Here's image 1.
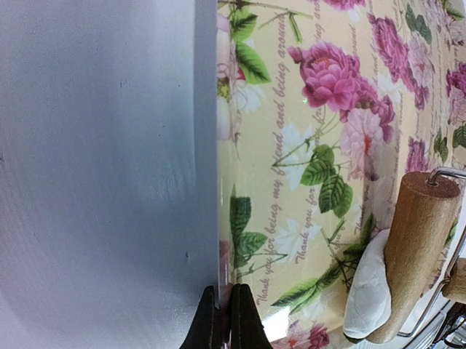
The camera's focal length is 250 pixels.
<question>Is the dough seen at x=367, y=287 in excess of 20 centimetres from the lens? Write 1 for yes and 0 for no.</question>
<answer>0</answer>
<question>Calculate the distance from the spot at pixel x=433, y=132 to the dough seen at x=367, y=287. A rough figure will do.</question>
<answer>11 centimetres</answer>
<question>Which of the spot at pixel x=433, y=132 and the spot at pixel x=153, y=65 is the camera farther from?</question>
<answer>the spot at pixel x=433, y=132</answer>
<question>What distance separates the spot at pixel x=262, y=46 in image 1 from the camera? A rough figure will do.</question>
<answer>8 centimetres</answer>
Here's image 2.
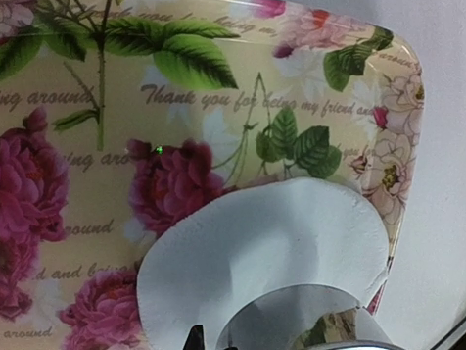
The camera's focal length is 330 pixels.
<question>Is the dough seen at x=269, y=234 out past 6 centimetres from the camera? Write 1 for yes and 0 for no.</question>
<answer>1</answer>
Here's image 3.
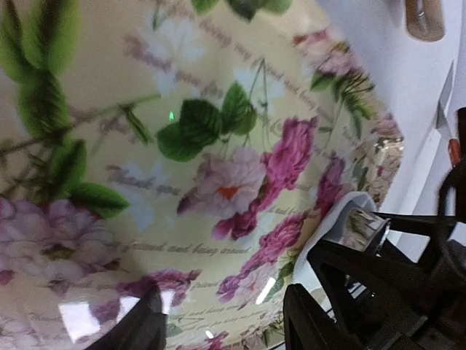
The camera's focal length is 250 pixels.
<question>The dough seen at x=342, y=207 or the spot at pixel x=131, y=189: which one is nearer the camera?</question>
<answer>the spot at pixel x=131, y=189</answer>
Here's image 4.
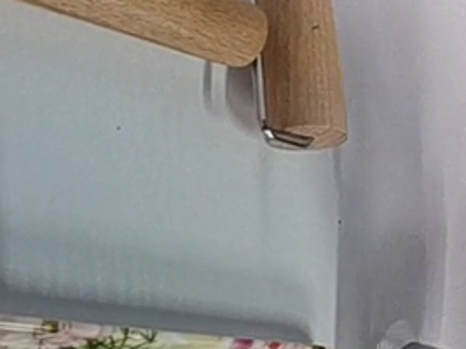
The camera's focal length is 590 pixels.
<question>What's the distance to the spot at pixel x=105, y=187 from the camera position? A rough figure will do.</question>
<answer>18 centimetres</answer>
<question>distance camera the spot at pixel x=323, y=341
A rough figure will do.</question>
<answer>26 centimetres</answer>
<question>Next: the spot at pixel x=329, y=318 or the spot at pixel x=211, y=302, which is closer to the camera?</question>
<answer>the spot at pixel x=211, y=302</answer>
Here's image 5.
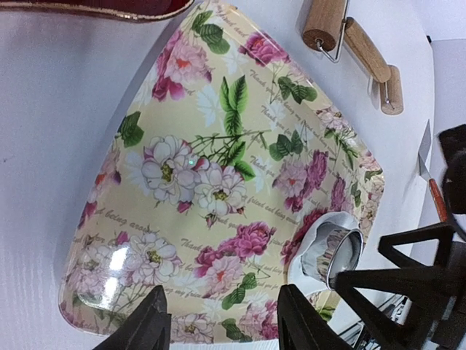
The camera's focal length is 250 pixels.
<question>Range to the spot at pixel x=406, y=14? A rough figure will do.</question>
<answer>35 centimetres</answer>
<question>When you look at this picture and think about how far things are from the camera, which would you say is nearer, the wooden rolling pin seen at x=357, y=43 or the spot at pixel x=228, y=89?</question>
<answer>the spot at pixel x=228, y=89</answer>
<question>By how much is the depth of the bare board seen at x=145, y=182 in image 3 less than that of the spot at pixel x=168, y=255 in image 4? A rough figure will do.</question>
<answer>13 centimetres</answer>
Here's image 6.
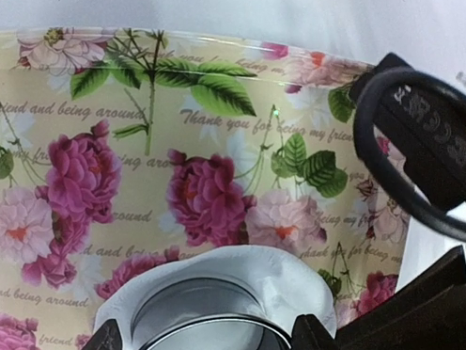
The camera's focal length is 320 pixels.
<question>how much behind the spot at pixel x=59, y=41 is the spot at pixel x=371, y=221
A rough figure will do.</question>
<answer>5 centimetres</answer>
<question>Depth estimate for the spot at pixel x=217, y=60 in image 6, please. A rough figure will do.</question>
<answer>11 centimetres</answer>
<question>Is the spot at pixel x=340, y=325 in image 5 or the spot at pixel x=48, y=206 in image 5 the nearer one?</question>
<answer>the spot at pixel x=48, y=206 in image 5</answer>
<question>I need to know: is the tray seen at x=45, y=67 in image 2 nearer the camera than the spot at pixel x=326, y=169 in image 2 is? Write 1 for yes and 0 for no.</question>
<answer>1</answer>
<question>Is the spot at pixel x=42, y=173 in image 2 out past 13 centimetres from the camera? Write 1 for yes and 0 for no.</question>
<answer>0</answer>
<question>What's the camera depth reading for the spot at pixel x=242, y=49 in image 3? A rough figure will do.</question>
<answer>7 centimetres</answer>
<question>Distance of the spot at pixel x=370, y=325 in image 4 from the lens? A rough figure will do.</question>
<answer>29 centimetres</answer>
